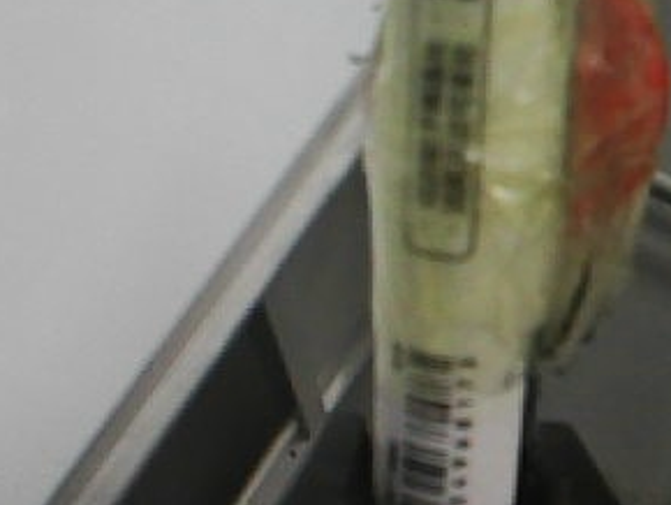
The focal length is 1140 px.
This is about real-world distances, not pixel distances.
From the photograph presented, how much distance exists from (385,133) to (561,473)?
34 mm

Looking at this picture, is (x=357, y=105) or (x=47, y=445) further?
(x=357, y=105)

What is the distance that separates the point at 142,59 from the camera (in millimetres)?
341

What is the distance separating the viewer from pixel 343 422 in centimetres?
11.3

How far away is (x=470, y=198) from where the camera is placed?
0.295ft

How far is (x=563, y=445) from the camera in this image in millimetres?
106

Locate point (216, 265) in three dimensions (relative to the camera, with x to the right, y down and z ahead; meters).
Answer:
(-0.038, 0.004, 0.371)

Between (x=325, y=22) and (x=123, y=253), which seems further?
(x=325, y=22)

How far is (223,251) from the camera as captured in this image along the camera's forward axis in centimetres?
37.2

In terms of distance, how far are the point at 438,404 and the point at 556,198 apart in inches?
0.80

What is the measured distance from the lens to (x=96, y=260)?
34.3 centimetres

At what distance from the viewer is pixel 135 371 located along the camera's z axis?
358 millimetres

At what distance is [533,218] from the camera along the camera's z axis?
0.090m

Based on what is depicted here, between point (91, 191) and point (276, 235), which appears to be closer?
point (91, 191)

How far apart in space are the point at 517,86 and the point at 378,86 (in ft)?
0.039

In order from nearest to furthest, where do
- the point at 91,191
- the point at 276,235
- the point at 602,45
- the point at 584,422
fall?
the point at 602,45
the point at 91,191
the point at 276,235
the point at 584,422

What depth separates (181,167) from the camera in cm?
35.7

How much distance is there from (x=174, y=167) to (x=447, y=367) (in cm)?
26.9

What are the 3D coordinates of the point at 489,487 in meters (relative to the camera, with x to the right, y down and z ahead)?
(0.013, 0.020, 0.097)

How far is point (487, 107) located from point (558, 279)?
16 mm

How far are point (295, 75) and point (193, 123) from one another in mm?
43

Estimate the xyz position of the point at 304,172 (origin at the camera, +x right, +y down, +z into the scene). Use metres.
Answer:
(-0.011, -0.027, 0.389)

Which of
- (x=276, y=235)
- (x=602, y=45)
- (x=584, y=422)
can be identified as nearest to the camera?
(x=602, y=45)
